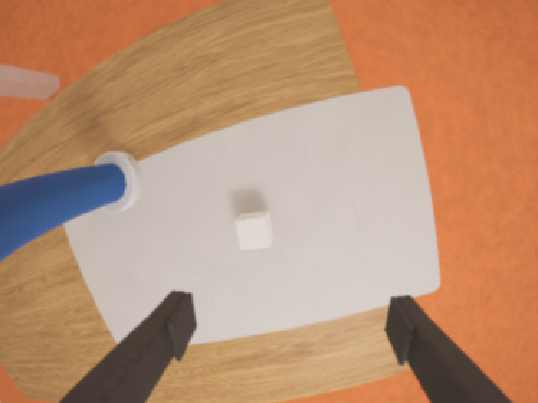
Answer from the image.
> How far must I push the gripper forward so the fingertips line up with the spot at (377, 278)?
about 25.9 centimeters
> How should I move, left or right, to get my gripper in line with the spot at (232, 55)?
left
> What's the distance between the gripper's fingertips and the block?
about 23.5 centimeters
> For alignment with the spot at (263, 205), what lateral step should the arm take?
3.9 centimeters to the left
> Determine the left-right offset of the spot at (377, 278) from the fingertips.
12.2 centimeters to the right
> How far is it, along the gripper's heading, from the fingertips to the spot at (263, 205)?
about 26.7 centimeters
> Along the approach direction, how far must the gripper still advance to reach the spot at (232, 55)?
about 27.6 centimeters
